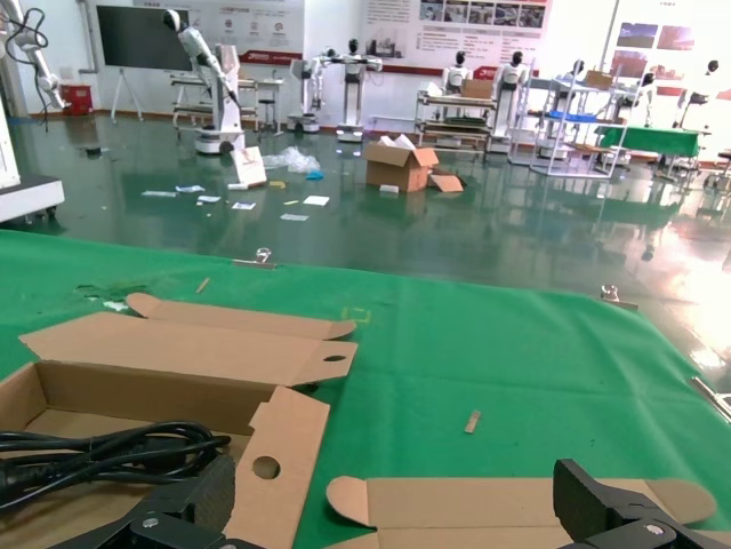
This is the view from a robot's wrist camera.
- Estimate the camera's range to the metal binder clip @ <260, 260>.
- 78.4 cm
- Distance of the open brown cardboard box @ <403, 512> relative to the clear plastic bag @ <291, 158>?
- 494.2 cm
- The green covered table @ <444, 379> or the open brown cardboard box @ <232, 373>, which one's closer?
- the open brown cardboard box
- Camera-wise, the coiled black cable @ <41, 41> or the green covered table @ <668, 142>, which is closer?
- the coiled black cable
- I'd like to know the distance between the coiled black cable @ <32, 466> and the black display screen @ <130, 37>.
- 701.1 cm
